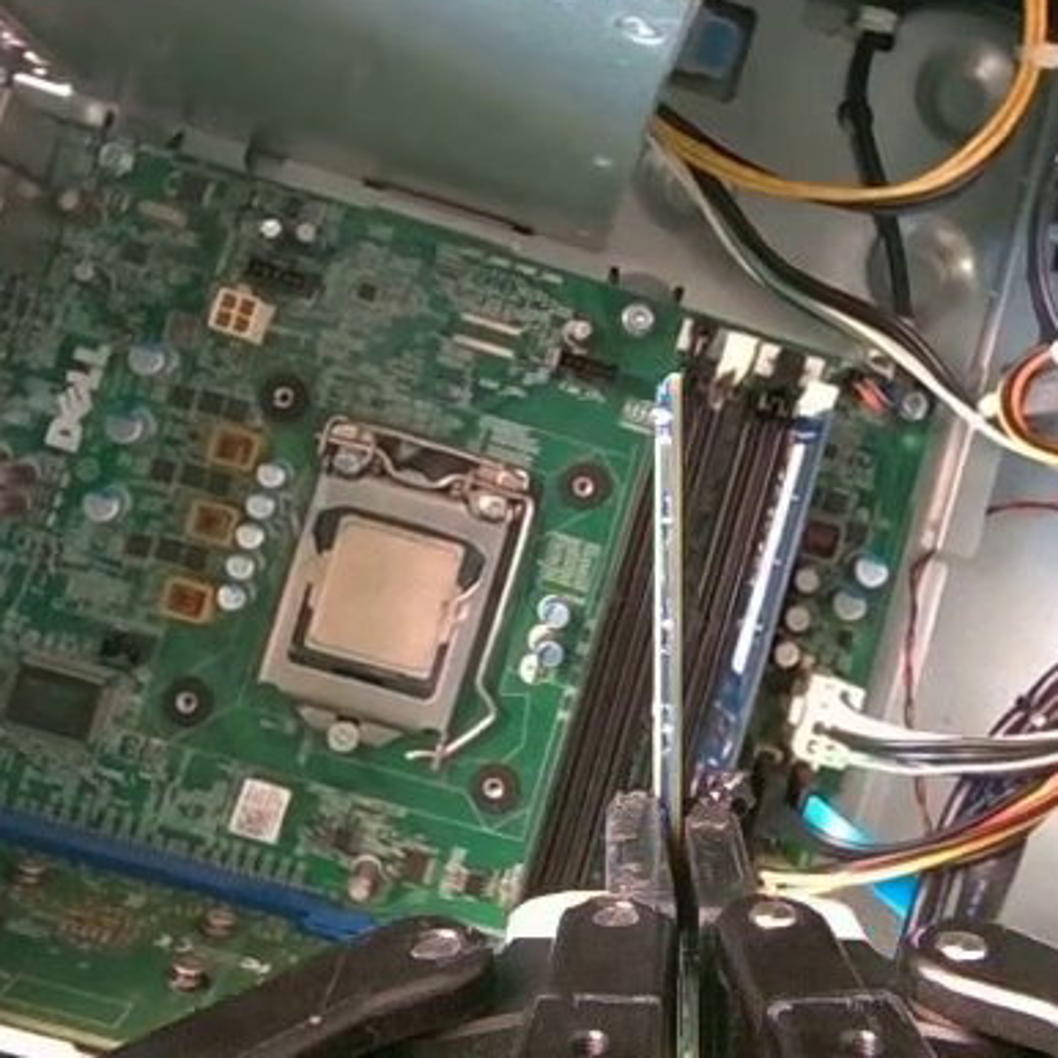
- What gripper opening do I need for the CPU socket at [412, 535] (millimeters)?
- 51 mm
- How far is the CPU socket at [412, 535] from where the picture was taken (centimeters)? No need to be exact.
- 26 cm
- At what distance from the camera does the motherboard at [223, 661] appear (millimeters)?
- 257 mm
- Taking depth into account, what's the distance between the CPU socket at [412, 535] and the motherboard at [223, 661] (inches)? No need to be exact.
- 2 in
